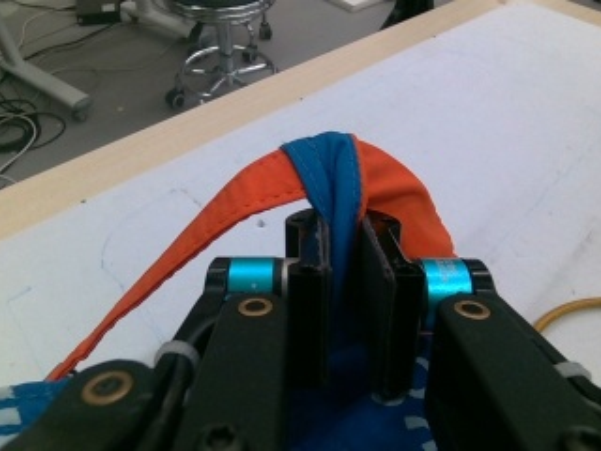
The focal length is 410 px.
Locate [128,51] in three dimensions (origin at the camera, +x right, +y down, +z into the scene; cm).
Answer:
(-68.3, -69.1, 161.3)

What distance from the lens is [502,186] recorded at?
0.304 meters

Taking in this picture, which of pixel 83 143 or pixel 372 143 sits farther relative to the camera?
pixel 83 143

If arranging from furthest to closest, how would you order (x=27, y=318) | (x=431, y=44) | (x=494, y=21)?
(x=494, y=21), (x=431, y=44), (x=27, y=318)

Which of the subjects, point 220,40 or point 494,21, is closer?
point 494,21

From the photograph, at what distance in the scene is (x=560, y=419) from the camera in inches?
1.84

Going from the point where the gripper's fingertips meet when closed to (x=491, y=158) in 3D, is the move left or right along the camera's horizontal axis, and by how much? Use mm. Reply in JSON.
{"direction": "right", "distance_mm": 142}

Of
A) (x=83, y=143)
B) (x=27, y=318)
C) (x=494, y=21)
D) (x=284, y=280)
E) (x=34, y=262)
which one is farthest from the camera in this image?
(x=83, y=143)

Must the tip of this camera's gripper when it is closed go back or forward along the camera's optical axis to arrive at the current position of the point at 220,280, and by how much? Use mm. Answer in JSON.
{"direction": "back", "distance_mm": 30}

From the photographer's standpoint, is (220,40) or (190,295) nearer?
(190,295)

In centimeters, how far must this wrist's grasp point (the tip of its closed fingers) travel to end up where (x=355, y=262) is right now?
1.6

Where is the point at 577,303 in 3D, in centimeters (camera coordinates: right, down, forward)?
(16.2, 4.6, 23.6)

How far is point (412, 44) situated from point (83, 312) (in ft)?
1.441

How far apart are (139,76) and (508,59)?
1.393m

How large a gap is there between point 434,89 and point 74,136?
1.230m

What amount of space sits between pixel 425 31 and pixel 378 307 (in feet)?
1.664

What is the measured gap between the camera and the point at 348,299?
0.096m

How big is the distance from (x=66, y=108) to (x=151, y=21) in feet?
1.963

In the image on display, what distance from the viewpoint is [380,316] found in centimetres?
8.1

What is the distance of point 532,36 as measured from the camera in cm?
46.8

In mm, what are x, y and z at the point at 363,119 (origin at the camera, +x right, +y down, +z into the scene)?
(54, -91, 349)

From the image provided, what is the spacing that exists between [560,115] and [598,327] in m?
0.219

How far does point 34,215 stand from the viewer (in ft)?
0.945

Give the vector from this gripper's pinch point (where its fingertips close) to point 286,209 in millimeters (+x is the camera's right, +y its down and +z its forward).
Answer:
(-19, -18, 165)

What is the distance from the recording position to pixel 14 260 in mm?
243

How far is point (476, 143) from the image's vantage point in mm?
335

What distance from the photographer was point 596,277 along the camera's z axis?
254 mm
